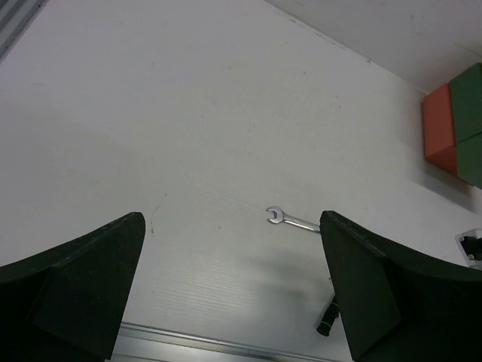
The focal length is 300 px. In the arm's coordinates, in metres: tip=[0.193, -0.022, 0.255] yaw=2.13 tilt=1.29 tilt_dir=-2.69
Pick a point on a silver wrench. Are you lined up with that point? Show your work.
Silver wrench: pixel (280, 218)
Spot straight below the gripper: (162, 270)
Gap right in the image ≈ 0.177 m
Gap up in the image ≈ 0.089 m
Image right, in the arm's axes = (cos(yaw), sin(yaw)) = (cos(2.13), sin(2.13)) = (-0.531, 0.848)
Image up, in the arm's axes = (-sin(yaw), cos(yaw)) = (-0.848, -0.531)
Move = gap right × image right + gap up × image up = 0.177 × (-0.531, 0.848) + 0.089 × (-0.848, -0.531) = (-0.169, 0.103) m
Goal = tip + move = (0.193, -0.022) + (-0.169, 0.103) = (0.024, 0.081) m
Length of the move = √((-0.169)² + 0.103²) = 0.198 m
Lined up (within 0.02 m)? 0.198 ≥ 0.02, so no
